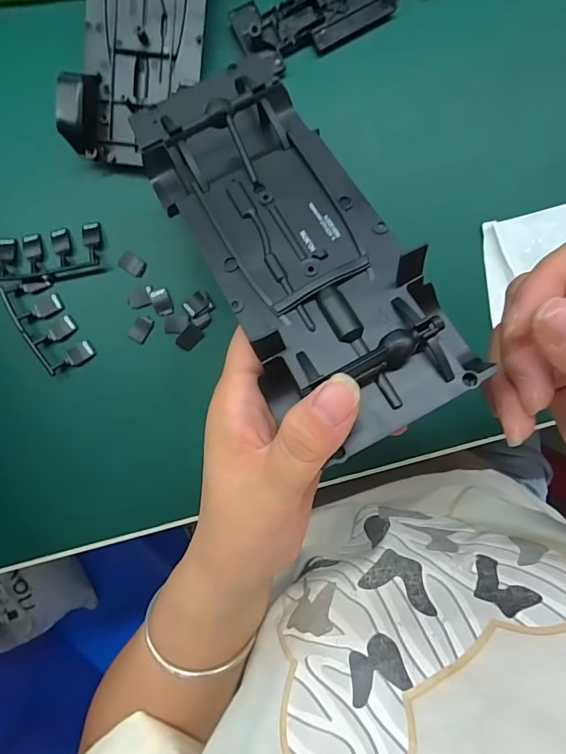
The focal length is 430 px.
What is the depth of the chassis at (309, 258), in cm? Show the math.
Endpoints: (209, 77), (403, 427)
Real size ~ 15.4 cm
Size in pixels = sqrt((403 - 209)**2 + (427 - 77)**2) = 400 px
Depth = focal length * real size / size in pixels = 430 * 15.4 / 400 = 16.6 cm
